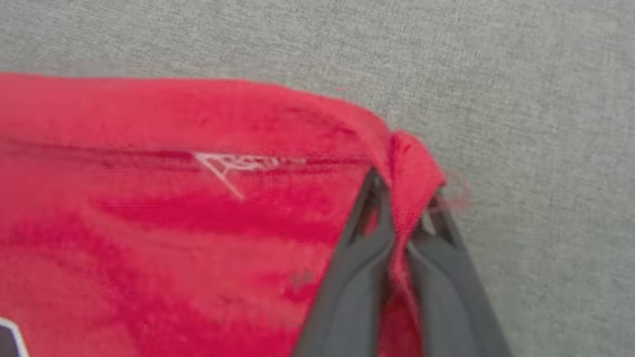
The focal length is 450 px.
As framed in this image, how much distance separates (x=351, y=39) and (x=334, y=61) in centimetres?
1.4

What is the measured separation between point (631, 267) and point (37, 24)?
0.28 metres

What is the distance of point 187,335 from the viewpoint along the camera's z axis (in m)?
0.18

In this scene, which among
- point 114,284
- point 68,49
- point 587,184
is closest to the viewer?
point 587,184

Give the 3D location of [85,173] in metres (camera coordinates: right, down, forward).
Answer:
(-0.093, -0.003, 0.197)

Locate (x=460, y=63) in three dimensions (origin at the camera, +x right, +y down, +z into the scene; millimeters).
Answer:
(63, -51, 189)

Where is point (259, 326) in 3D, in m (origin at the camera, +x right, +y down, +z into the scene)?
(-0.020, 0.054, 0.172)

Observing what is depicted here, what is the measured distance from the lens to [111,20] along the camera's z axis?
0.722ft

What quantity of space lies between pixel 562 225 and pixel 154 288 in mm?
158

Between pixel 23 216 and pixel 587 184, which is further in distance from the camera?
pixel 23 216

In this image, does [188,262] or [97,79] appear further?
[97,79]

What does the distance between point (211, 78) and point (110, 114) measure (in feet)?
0.14

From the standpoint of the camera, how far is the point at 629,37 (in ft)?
0.60

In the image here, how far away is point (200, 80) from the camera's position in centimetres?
19.0

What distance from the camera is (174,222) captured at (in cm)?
18.6

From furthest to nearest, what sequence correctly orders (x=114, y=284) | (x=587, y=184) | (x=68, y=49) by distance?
(x=68, y=49)
(x=114, y=284)
(x=587, y=184)

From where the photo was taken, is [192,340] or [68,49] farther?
[68,49]

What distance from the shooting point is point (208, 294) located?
17.8 centimetres

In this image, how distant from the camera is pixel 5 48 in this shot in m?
0.22

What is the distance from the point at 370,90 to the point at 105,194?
0.12 meters

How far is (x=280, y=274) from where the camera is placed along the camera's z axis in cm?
17.4

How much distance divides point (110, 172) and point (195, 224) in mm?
43

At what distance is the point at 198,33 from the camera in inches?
8.33
